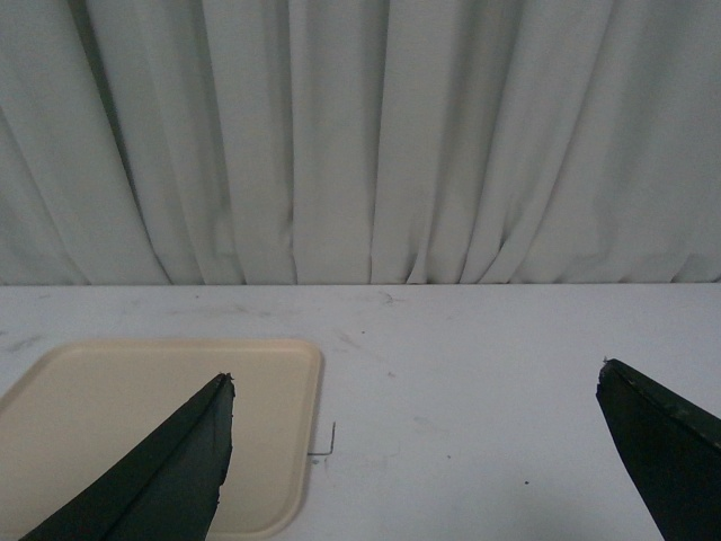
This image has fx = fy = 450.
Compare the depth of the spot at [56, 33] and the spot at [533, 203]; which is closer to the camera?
the spot at [56, 33]
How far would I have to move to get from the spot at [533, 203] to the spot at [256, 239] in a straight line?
34.6 centimetres
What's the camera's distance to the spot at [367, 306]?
59.4 centimetres
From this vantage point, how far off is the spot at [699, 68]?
45.5 centimetres
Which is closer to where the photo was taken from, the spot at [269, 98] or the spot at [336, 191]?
the spot at [269, 98]
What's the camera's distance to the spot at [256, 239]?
57.3 centimetres
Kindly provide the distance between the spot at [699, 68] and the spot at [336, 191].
40.0 centimetres
